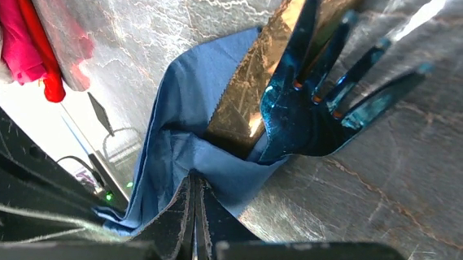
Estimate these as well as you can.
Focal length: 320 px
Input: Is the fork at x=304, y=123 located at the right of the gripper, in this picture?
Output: Yes.
